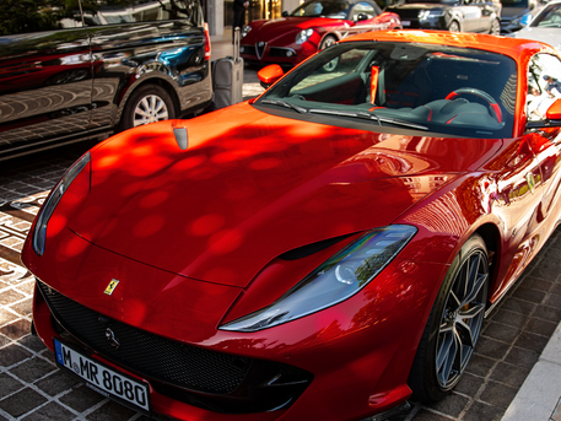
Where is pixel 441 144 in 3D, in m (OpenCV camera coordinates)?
(0.81, -0.33, 3.27)

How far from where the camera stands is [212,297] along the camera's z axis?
2.29 m

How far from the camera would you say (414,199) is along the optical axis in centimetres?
265

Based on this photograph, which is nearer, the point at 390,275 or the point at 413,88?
the point at 390,275

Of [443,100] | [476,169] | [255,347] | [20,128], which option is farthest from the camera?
[20,128]

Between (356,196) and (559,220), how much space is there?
7.13 feet

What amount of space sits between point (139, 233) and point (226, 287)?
0.51m

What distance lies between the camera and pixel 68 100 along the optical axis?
584 cm

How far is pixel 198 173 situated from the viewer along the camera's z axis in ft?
9.76

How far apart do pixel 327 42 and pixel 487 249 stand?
10170 mm

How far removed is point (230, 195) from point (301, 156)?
1.67 ft

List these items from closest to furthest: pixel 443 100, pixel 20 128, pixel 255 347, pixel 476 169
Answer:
1. pixel 255 347
2. pixel 476 169
3. pixel 443 100
4. pixel 20 128

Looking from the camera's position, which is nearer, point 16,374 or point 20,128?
point 16,374

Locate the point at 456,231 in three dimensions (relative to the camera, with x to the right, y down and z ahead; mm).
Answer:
(712, 85, 2628)

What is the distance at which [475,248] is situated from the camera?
280cm

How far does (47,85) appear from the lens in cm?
562

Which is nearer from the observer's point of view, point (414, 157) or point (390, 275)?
point (390, 275)

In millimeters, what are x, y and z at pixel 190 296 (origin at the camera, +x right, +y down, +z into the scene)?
(-318, 305, 2315)

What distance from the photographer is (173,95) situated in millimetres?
7003

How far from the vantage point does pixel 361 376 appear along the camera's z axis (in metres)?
2.34

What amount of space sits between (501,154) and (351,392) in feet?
5.08

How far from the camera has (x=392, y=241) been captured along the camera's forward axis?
2.44 meters

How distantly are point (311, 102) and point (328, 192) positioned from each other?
52.2 inches
